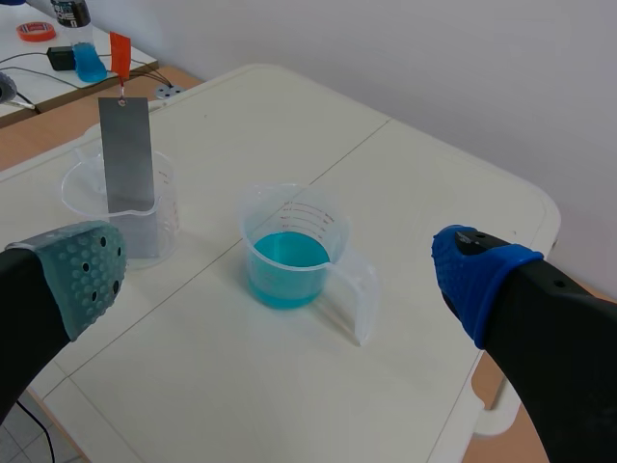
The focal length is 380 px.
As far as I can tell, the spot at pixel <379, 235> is 42.2 centimeters from the camera.
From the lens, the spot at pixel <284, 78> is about 62.9 centimeters away.
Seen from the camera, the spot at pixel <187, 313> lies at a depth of 33.9 centimeters.
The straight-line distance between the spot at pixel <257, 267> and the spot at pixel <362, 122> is 33.9 centimeters.
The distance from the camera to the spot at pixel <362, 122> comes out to 56.3 centimeters.
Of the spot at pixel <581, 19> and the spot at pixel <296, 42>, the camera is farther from the spot at pixel <296, 42>.
